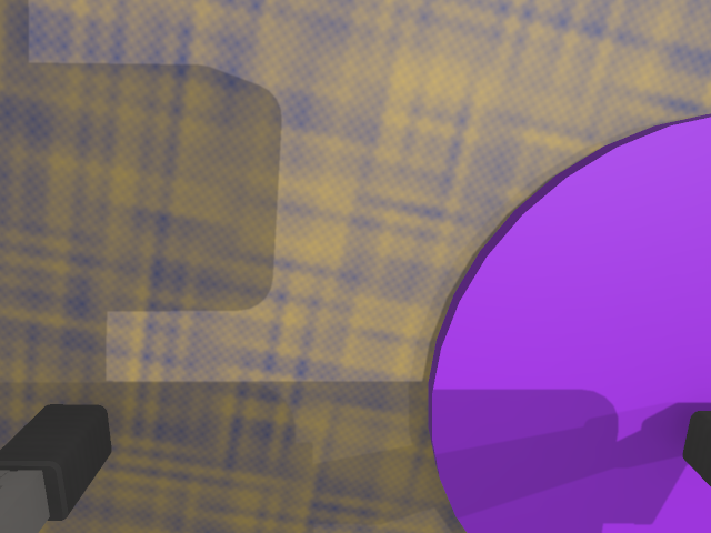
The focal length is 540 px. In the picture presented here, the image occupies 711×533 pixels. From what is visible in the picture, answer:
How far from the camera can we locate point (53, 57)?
8.0 cm

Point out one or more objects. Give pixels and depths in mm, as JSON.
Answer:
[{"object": "coaster", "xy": [584, 350], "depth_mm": 92}]

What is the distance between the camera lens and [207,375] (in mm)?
94

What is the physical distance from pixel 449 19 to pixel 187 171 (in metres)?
0.046

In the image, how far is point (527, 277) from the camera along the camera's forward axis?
8.8cm

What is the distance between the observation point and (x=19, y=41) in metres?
0.079

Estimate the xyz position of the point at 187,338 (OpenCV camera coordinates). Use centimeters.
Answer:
(-2.9, 1.2, 9.2)

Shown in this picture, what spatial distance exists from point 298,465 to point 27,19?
0.085 meters

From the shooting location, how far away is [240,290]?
91mm

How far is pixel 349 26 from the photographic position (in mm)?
81

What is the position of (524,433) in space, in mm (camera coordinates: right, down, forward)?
(30, 30, 96)

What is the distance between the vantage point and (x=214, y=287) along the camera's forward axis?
9.0 cm

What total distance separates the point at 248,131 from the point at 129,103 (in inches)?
0.72

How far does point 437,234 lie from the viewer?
90mm

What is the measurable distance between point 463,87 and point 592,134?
0.022m
